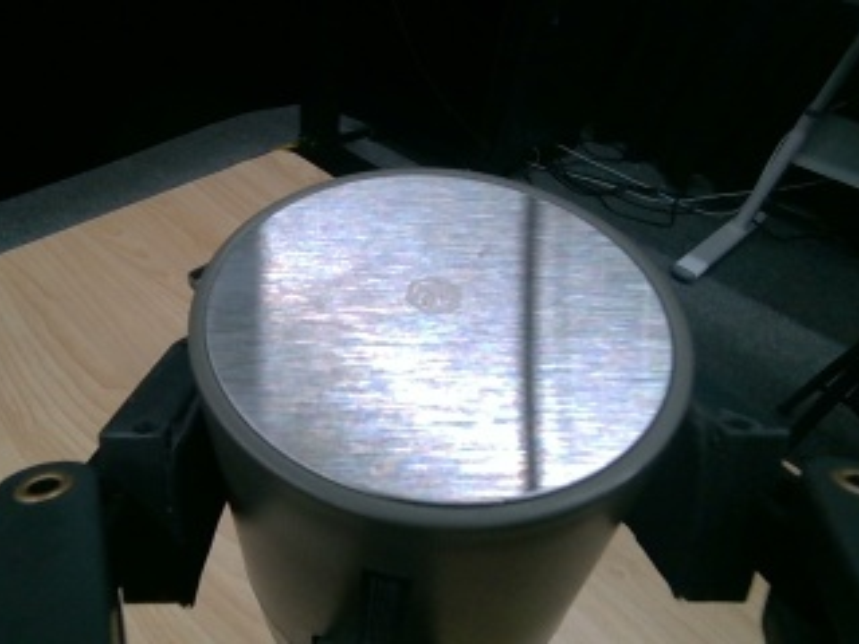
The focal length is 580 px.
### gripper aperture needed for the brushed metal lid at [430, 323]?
5.7 cm.

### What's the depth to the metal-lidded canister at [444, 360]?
6.6 cm.

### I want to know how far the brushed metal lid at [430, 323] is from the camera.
7.0 cm.

